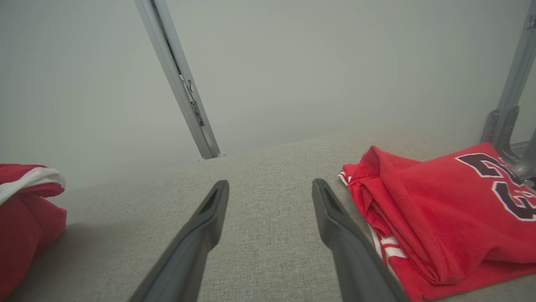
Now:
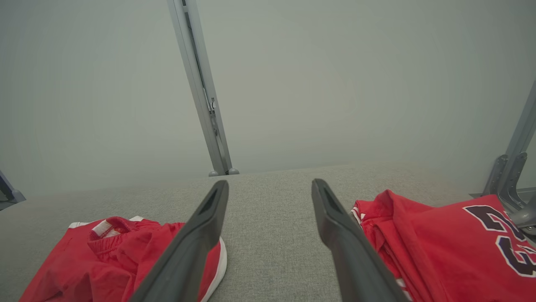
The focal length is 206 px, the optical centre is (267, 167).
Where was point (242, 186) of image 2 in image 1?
[226, 165]
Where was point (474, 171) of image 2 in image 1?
[466, 130]
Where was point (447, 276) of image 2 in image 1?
[441, 227]
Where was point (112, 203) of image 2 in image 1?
[93, 199]
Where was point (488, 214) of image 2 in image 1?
[482, 162]
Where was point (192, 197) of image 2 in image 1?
[174, 183]
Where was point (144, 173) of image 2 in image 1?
[131, 168]
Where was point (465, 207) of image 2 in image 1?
[457, 157]
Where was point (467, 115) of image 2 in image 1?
[456, 72]
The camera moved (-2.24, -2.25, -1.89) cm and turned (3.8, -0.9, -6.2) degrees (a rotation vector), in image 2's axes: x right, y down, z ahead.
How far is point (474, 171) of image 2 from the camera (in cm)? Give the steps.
Match in image 1: (466, 130)
Lens distortion: too large to triangulate
Depth by eye ≈ 70.8 cm
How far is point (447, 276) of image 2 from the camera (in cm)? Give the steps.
Match in image 1: (441, 227)
Lens distortion: too large to triangulate
Depth by eye ≈ 18.4 cm
